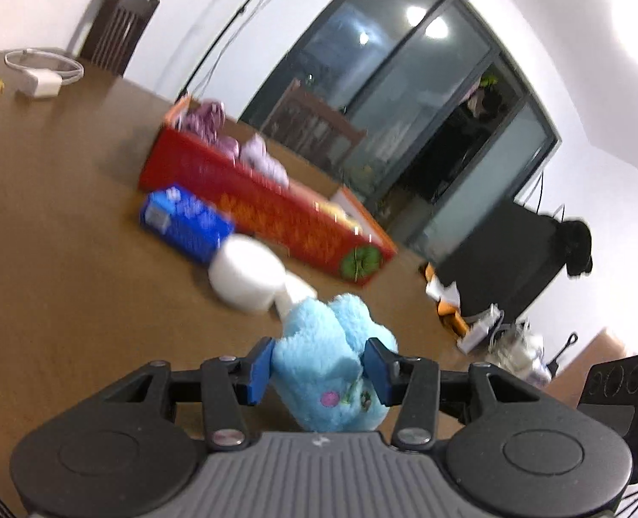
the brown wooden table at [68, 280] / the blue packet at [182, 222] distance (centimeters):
10.7
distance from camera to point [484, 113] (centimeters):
276.4
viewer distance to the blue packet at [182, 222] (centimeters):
23.9
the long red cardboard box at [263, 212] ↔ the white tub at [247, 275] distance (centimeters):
11.8
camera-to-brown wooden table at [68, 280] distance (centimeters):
15.1
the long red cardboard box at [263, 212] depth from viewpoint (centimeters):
33.4
